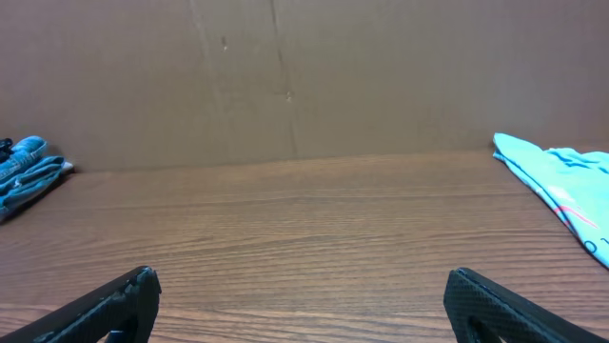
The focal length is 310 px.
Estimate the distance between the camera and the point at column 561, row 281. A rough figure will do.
30 centimeters
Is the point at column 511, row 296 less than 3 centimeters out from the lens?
no
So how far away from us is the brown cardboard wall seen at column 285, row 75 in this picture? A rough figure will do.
57 centimeters
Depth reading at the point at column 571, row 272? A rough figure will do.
30 centimeters
